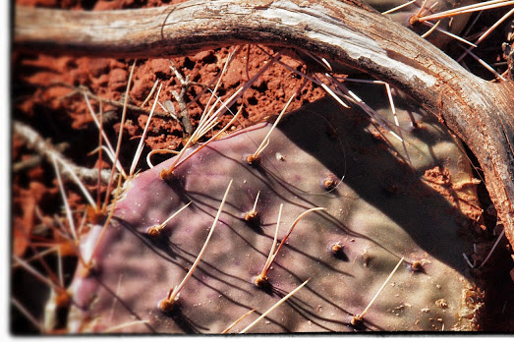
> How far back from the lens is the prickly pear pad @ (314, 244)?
Approx. 0.190 m.
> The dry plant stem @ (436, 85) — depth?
Approx. 0.184 m.
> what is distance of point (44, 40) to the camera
Approx. 0.175 m.
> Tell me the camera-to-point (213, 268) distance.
Approx. 0.185 m.
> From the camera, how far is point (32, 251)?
Approx. 0.176 m.
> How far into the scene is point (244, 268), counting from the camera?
Approx. 0.186 m.
